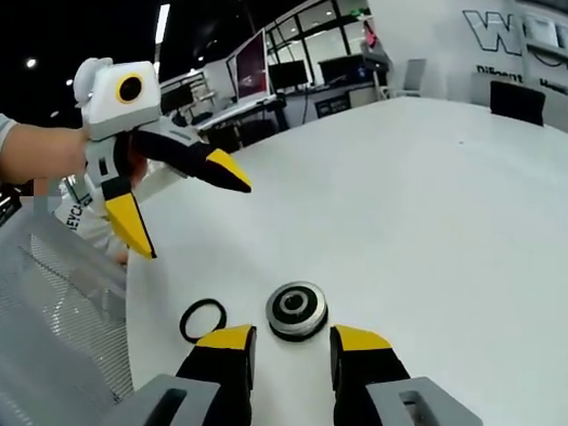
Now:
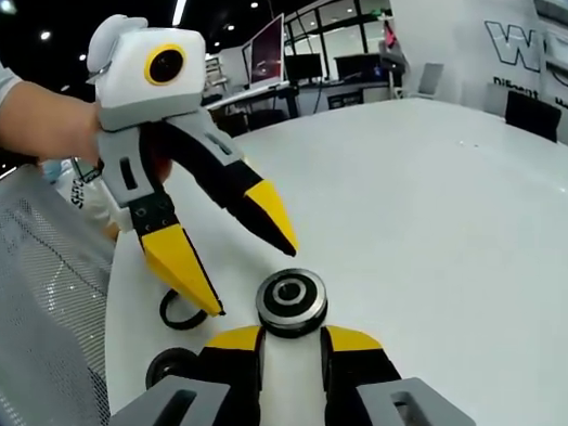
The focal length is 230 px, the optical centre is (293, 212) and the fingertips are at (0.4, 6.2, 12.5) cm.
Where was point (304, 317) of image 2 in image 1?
[307, 323]
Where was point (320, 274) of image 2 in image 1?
[318, 283]
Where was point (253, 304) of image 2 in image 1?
[263, 314]
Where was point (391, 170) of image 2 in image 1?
[381, 177]
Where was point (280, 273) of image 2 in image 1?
[285, 287]
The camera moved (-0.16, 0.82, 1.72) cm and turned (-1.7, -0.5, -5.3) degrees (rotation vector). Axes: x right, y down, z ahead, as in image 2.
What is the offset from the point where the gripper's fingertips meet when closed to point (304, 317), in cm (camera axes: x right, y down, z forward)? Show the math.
Match in image 1: (307, 323)
Lens distortion: small
Without the rotation = (307, 323) rotated by (1.7, 0.5, 5.3) degrees = (299, 316)
Shift in x = 299 - 304 = -5 px, too small to triangulate
Estimated depth ≈ 11.3 cm
Right of the camera ≈ 0.5 cm
Down from the camera ≈ 5.6 cm
Offset = (right, down, depth) - fingertips = (0.5, 5.6, 11.3) - (0.4, 6.2, 12.5) = (0.1, -0.6, -1.2) cm
Between the fingers? yes
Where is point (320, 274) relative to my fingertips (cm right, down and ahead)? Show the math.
Match in image 1: (318, 283)
Lens distortion: small
Without the rotation = (318, 283) rotated by (1.7, 0.5, 5.3) degrees = (313, 278)
Shift in x = 313 - 320 = -7 px, too small to triangulate
Estimated depth ≈ 15.8 cm
Right of the camera = (x - centre x) * depth / focal length = (320 - 293) * 15.8 / 230 = 1.9 cm
Down from the camera = (y - centre y) * depth / focal length = (274 - 212) * 15.8 / 230 = 4.3 cm
Offset = (right, down, depth) - fingertips = (1.9, 4.3, 15.8) - (0.4, 6.2, 12.5) = (1.5, -1.9, 3.3) cm
Between the fingers? no
